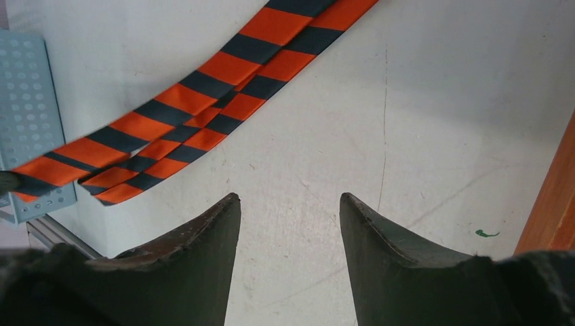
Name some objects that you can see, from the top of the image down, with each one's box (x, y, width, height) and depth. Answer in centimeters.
- light blue plastic basket: [0, 30, 76, 194], 43.0 cm
- orange wooden board: [515, 114, 60, 139], 13.5 cm

